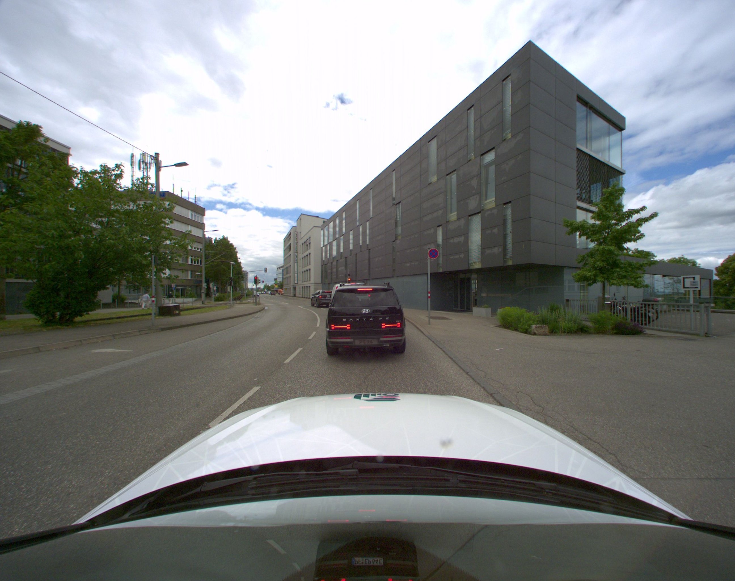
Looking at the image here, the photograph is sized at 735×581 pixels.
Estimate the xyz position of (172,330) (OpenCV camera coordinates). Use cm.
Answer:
(-844, 173, 1160)

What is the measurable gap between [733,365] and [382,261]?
905 inches

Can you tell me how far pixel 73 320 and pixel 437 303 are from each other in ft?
65.3

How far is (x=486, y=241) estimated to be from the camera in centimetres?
1529

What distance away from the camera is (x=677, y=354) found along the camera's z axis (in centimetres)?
628

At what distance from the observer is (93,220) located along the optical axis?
33.3 ft

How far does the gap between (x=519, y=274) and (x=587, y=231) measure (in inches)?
267

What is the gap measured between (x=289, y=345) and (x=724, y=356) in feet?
33.9

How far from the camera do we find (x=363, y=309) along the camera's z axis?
19.1ft

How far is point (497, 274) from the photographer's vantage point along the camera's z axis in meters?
18.3

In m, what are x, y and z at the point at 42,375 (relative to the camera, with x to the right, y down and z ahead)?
(-6.57, 1.70, 5.47)

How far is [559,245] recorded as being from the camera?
14.2 meters

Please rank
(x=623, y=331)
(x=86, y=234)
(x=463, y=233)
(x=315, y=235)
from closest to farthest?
(x=623, y=331), (x=86, y=234), (x=463, y=233), (x=315, y=235)

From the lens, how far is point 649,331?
402 inches

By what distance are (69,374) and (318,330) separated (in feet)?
21.4

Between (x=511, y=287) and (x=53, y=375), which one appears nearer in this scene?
(x=53, y=375)

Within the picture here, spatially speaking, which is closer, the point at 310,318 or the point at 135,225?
the point at 135,225

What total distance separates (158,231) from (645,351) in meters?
17.5

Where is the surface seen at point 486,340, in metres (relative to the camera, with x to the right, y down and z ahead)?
(3.31, 1.46, 7.98)

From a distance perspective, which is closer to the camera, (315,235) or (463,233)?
(463,233)

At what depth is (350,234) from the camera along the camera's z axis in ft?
117

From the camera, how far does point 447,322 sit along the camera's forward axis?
1199 cm

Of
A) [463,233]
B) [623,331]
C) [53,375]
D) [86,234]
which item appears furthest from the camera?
[463,233]
